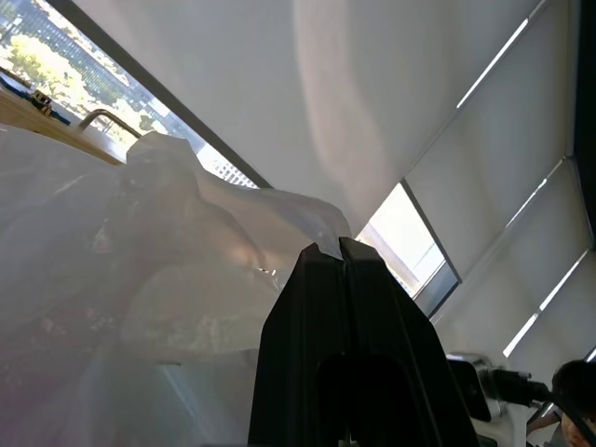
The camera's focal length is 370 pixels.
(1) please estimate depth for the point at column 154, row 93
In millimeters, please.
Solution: 755mm.
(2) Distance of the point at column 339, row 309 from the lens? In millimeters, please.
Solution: 69mm.
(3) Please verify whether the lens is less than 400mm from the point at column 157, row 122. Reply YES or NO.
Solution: NO.
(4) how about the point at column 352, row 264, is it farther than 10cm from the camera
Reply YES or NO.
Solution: NO.
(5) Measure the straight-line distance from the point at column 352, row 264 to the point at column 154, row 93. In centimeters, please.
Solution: 79.6cm.
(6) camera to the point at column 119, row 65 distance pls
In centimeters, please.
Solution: 74.3cm.
